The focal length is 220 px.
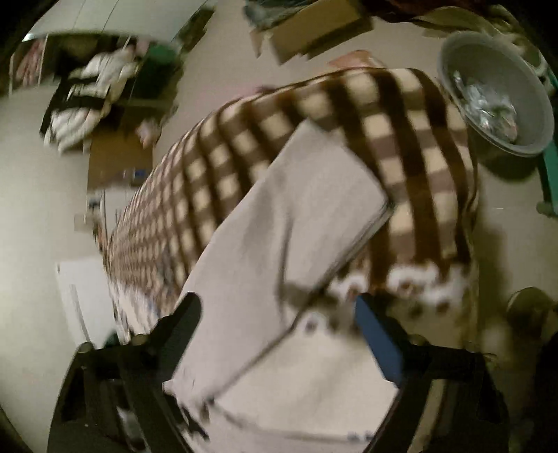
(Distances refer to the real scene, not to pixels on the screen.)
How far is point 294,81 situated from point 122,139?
1.354m

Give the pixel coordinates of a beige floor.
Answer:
[28,174]

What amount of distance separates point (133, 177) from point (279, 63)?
4.265 feet

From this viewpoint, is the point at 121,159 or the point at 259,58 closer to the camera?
the point at 259,58

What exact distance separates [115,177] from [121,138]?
314 millimetres

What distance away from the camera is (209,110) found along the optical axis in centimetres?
92.5

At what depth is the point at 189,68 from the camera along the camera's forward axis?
1.103 m

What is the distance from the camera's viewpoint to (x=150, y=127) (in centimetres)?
126.4

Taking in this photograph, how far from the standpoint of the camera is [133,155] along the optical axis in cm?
123.7

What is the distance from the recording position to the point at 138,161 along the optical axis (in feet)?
4.176

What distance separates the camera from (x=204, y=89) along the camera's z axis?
0.961 meters

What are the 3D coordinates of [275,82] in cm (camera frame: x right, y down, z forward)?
(-0.7, -56.7, 64.1)

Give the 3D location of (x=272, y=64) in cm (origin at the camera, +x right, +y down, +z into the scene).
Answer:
(-2.0, -67.8, 64.0)

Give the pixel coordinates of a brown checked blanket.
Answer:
[401, 139]

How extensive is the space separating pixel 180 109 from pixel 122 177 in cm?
68.4

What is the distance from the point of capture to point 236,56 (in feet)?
2.530

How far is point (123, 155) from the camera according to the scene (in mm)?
1175

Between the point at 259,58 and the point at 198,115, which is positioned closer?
the point at 259,58

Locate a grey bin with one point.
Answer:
(495, 93)
